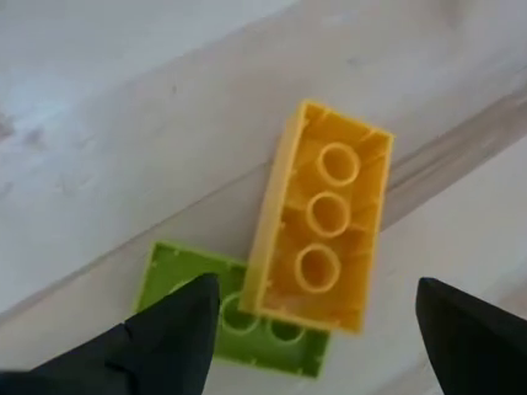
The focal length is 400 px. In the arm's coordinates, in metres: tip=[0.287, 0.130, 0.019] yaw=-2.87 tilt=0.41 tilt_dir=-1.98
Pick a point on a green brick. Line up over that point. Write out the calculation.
Green brick: at (265, 343)
Spot straight below the gripper: (315, 287)
Error right in the picture ≈ -0.010 m
Error up in the picture ≈ -0.022 m
Picture right, in the arm's axes = (cos(yaw), sin(yaw)) = (cos(-2.87), sin(-2.87)) = (-0.963, -0.268)
Picture up, in the arm's axes = (-sin(yaw), cos(yaw)) = (0.268, -0.963)
Move = error right * picture right + error up * picture up = -0.010 * (-0.963, -0.268) + (-0.022) * (0.268, -0.963) = (0.004, 0.024) m
Goal = tip + move = (0.287, 0.130) + (0.004, 0.024) = (0.291, 0.154) m
Distance to move = sqrt(0.004^2 + 0.024^2) = 0.024 m
Lined up already (within 0.02 m)? 0.024 >= 0.02, so no
